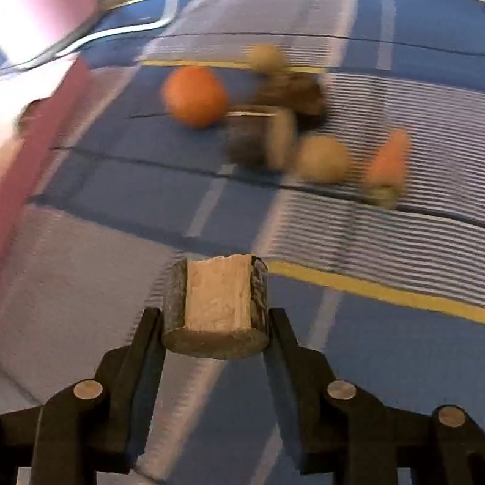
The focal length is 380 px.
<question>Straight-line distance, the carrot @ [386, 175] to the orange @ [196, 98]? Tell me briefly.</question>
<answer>approx 121 millimeters</answer>
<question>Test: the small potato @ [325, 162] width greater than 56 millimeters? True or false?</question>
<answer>False.</answer>
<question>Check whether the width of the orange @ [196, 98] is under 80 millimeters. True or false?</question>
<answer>True.</answer>
